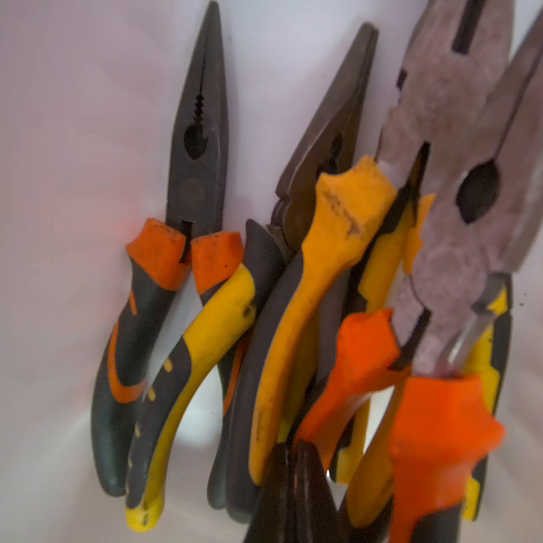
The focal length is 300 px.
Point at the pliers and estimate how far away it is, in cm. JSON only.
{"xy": [325, 148], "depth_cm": 8.9}
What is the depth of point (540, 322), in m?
0.10
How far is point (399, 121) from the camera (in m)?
0.07
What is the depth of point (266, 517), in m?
0.07
